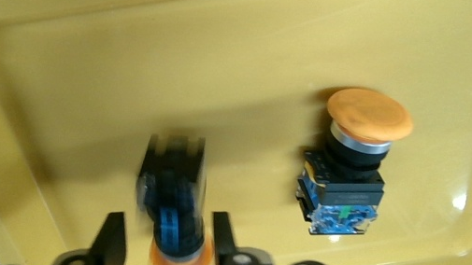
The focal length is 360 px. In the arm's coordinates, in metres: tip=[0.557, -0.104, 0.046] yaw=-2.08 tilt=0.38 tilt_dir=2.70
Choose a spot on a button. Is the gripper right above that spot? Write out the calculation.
Button: at (171, 212)
Spot straight below the gripper: (168, 230)
Error right in the image ≈ 0.001 m
Error up in the image ≈ 0.010 m
Image right, in the arm's axes = (cos(yaw), sin(yaw)) = (cos(-2.08), sin(-2.08)) = (-0.487, -0.873)
Image up, in the arm's axes = (-sin(yaw), cos(yaw)) = (0.873, -0.487)
Move = error right · image right + error up · image up = 0.001 · (-0.487, -0.873) + 0.010 · (0.873, -0.487) = (0.008, -0.006) m
Goal = tip + move = (0.557, -0.104) + (0.008, -0.006) = (0.565, -0.110) m
Distance to move = √(0.008² + (-0.006)²) = 0.010 m
Lined up (within 0.02 m)? 0.010 < 0.02, so yes
